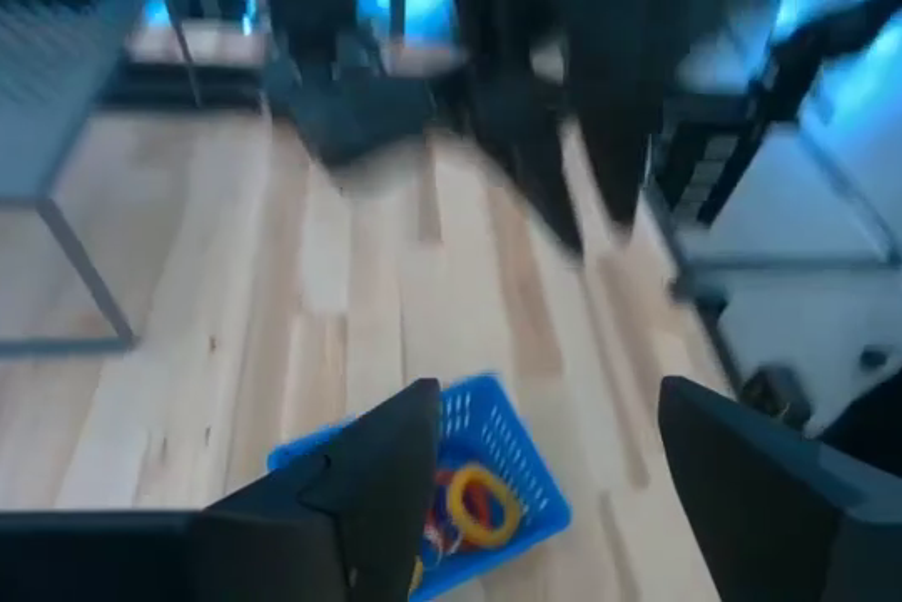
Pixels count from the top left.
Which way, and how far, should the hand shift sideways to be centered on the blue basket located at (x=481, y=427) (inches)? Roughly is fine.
left: 1 inch

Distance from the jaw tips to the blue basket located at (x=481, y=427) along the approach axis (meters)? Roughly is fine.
0.24 meters

